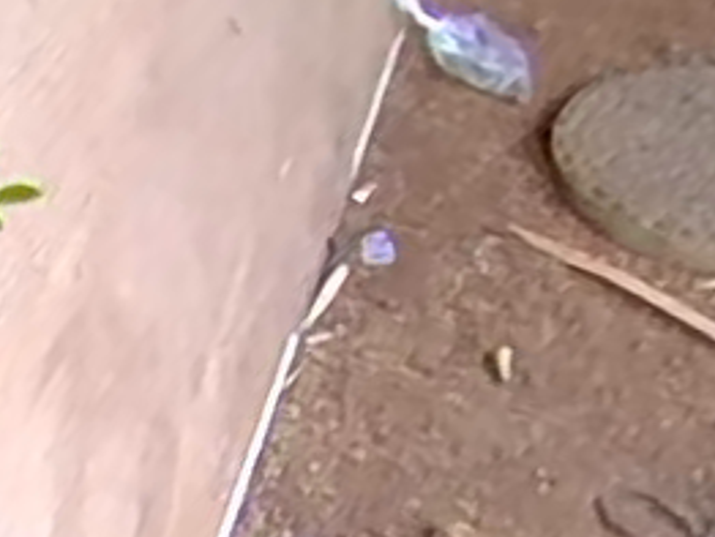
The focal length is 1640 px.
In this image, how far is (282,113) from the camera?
120.3 centimetres

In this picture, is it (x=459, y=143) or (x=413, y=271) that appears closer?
(x=413, y=271)

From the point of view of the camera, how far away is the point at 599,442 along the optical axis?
1.214 metres

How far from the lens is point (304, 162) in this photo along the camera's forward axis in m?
1.276

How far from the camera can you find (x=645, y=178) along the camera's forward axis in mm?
1394

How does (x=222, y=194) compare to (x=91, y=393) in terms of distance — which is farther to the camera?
(x=222, y=194)

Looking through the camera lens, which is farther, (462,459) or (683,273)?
(683,273)

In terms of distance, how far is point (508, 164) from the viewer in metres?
1.444

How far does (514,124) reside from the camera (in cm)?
148.6

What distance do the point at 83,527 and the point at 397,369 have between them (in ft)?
1.449

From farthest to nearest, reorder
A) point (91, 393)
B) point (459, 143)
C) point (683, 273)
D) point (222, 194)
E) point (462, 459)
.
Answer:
point (459, 143)
point (683, 273)
point (462, 459)
point (222, 194)
point (91, 393)

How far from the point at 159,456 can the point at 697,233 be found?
1.820 feet

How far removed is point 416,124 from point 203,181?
514mm

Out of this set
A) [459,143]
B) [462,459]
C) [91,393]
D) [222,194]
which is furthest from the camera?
[459,143]

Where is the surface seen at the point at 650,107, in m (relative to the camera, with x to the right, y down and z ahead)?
(0.260, -0.142, 1.470)

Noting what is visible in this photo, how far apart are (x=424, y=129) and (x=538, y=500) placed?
44.9 centimetres

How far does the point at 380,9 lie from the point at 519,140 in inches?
6.98

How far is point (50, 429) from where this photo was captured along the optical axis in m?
0.828

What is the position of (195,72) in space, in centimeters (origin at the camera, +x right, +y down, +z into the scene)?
(-10.0, -12.1, 101.6)

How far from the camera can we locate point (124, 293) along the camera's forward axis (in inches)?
35.58

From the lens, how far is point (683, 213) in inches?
53.65

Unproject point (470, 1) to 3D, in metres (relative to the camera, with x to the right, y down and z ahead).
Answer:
(0.111, -0.262, 1.628)

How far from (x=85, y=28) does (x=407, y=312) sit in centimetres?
53.2
